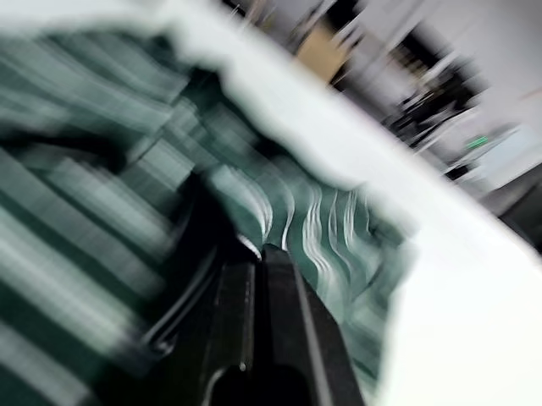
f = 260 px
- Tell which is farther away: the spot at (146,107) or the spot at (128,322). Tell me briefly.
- the spot at (146,107)
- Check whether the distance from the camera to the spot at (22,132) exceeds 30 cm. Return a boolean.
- false
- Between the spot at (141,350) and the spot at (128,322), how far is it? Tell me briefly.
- I get 1.4 cm.
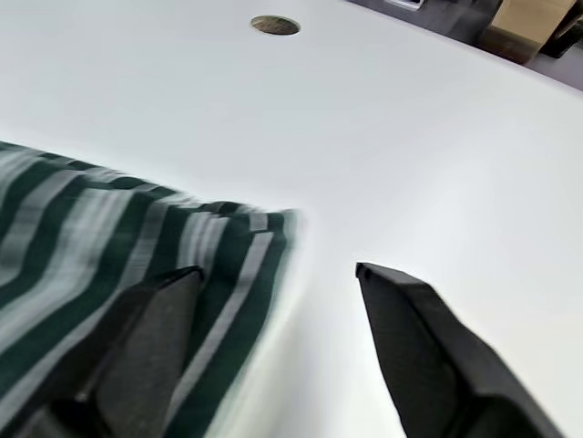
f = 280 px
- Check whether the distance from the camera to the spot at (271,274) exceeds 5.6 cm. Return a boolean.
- true
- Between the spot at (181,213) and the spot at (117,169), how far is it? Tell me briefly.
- I get 6.2 cm.
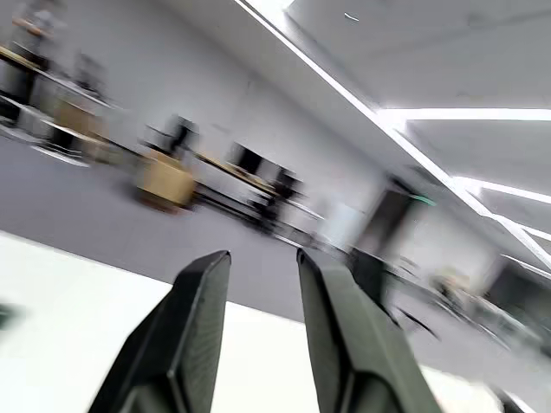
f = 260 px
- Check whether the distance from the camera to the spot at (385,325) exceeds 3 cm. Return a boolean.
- true
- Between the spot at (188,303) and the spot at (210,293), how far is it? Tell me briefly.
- I get 0.9 cm.
